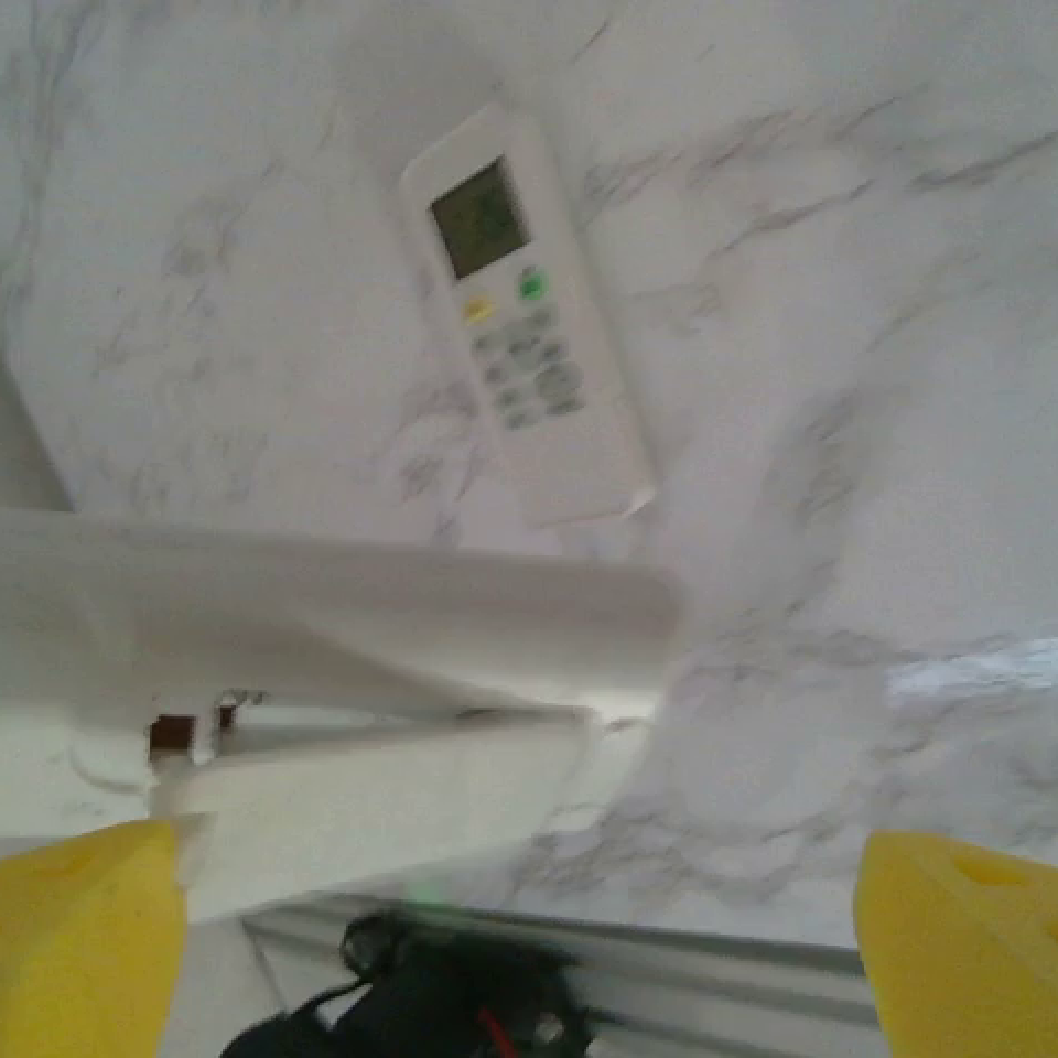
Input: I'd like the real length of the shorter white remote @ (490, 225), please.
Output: 13 centimetres, roughly.
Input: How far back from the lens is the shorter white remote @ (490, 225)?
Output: 27 centimetres, roughly.
